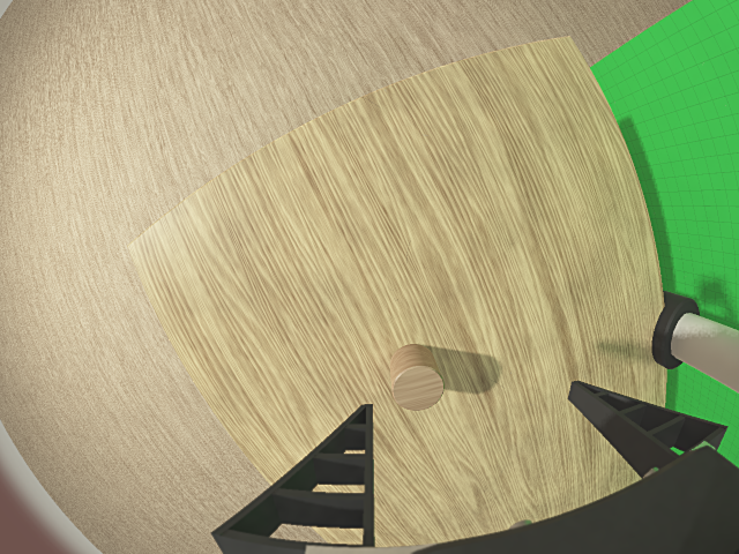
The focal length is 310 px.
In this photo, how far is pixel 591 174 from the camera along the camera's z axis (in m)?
0.225

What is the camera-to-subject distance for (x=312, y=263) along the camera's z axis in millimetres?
245

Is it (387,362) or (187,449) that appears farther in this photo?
(187,449)

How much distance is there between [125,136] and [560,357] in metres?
1.487

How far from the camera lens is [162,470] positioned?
3.781 feet

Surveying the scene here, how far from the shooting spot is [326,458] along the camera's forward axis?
0.076 m

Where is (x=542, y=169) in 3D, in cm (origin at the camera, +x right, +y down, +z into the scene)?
(14.8, -9.3, 22.6)

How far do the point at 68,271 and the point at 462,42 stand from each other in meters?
1.946

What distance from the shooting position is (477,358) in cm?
25.5

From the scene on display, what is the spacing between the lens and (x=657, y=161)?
33.1 cm

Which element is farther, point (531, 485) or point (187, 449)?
point (187, 449)

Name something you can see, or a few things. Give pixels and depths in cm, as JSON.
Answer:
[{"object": "cylinder", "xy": [416, 377], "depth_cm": 21.1}]

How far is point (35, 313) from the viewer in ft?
3.420

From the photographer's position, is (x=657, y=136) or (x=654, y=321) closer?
(x=654, y=321)

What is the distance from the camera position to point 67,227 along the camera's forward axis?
95.5cm

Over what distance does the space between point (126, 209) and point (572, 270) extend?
1.365m

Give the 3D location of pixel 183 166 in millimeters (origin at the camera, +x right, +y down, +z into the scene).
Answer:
(-660, -390, 909)

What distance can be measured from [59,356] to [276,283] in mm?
1920
